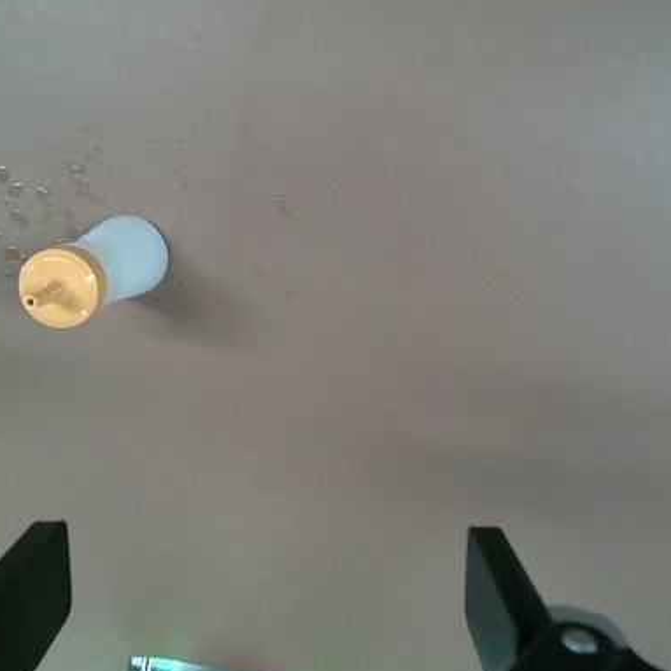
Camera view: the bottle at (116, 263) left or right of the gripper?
left
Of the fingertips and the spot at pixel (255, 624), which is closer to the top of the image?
the fingertips
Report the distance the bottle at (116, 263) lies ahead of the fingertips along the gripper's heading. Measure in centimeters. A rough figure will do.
about 33 cm
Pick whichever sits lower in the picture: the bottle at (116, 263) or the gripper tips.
the gripper tips
